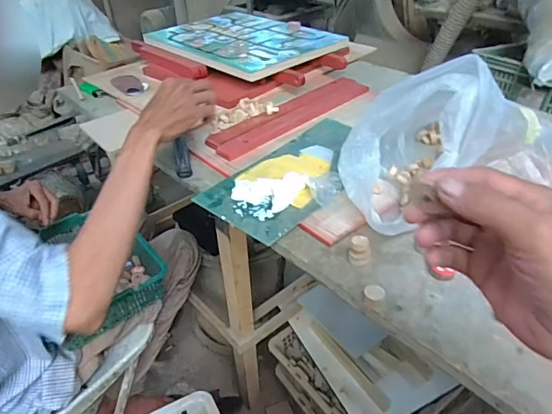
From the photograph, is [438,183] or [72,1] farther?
[72,1]

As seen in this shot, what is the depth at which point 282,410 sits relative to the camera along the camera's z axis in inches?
45.33

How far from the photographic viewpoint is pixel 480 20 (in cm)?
159.9

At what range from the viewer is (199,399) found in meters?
0.688

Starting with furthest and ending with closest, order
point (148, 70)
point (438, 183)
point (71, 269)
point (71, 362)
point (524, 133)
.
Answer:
1. point (148, 70)
2. point (71, 362)
3. point (524, 133)
4. point (71, 269)
5. point (438, 183)

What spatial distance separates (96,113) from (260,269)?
58.3cm

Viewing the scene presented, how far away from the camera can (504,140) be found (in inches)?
20.66

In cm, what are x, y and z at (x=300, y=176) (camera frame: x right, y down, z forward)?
(3.5, -4.3, 59.3)

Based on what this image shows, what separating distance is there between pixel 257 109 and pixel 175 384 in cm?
86.9

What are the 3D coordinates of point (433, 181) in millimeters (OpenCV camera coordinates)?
(99, -16, 268)

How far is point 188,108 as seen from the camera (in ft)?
1.959

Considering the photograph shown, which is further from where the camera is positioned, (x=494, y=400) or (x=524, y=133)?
(x=524, y=133)

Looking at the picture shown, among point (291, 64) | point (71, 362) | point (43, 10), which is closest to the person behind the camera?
point (71, 362)

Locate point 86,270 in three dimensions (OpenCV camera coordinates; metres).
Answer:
(-0.212, 0.071, 0.475)

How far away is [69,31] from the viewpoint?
1.671 metres

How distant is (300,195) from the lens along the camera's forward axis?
0.581 metres

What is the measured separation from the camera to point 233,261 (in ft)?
2.649

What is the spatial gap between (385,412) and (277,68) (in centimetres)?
71.7

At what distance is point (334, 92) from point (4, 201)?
0.667m

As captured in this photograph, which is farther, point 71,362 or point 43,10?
point 43,10

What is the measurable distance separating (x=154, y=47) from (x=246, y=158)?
47.0 cm

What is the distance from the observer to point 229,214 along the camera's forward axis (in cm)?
56.0

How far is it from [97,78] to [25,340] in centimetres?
57.8
